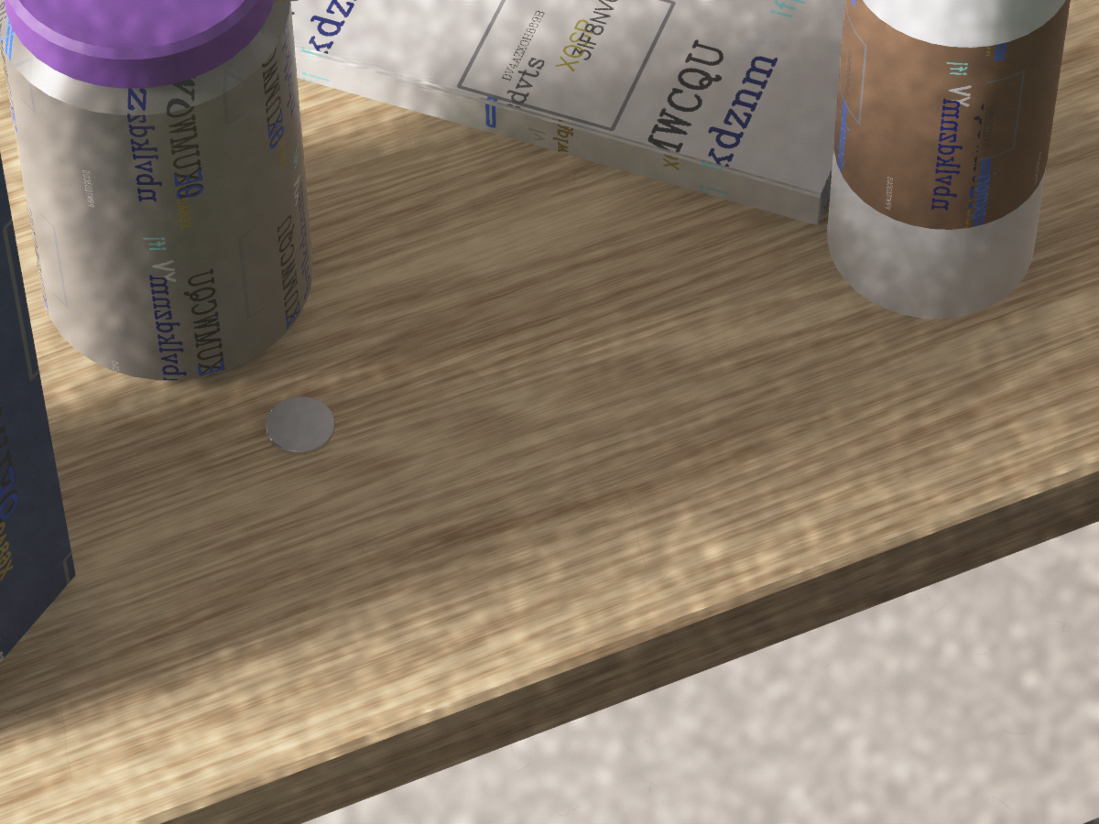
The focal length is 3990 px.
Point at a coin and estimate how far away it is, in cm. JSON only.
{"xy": [299, 426], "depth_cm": 111.3}
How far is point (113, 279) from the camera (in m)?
1.085
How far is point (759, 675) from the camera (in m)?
2.021
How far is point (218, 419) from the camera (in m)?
1.117
